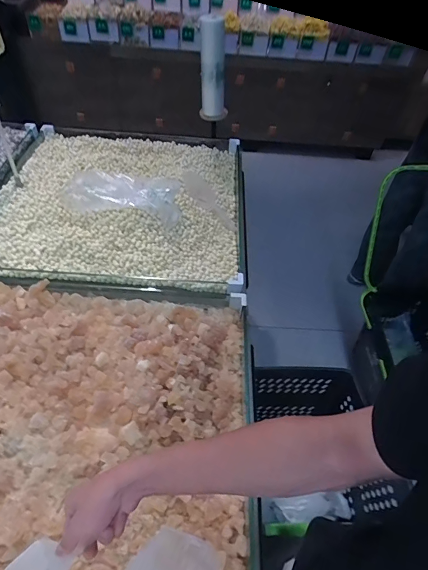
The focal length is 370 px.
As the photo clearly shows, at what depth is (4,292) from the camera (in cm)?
88.9

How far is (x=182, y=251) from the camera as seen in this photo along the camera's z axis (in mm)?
1050

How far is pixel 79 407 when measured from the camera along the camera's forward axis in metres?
0.73

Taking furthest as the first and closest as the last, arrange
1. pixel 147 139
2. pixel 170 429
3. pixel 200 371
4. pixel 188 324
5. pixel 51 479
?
pixel 147 139
pixel 188 324
pixel 200 371
pixel 170 429
pixel 51 479

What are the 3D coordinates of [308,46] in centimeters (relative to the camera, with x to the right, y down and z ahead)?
(53.0, -133.3, 207.6)

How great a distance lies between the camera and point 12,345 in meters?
0.78

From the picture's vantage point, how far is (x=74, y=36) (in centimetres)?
223.1

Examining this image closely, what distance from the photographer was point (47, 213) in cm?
106.9

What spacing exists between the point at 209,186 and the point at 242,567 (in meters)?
1.07

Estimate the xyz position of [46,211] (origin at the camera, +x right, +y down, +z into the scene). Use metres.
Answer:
(-0.484, -0.211, 1.072)

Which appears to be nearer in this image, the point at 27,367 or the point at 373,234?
the point at 27,367

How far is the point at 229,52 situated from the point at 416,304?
5.855 ft

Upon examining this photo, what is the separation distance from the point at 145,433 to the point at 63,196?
733 millimetres

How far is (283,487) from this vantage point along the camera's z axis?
15.49 inches

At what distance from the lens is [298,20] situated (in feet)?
6.98

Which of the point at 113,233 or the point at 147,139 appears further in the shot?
the point at 147,139

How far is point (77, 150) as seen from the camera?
4.396 ft

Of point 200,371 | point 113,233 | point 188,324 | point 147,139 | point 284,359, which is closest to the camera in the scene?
point 200,371

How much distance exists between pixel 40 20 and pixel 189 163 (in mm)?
1679

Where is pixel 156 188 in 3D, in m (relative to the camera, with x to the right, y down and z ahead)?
(-0.166, -0.280, 1.077)

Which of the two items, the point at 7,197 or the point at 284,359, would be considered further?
the point at 284,359

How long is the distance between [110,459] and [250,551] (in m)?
0.28

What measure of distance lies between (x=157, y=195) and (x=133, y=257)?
189 mm
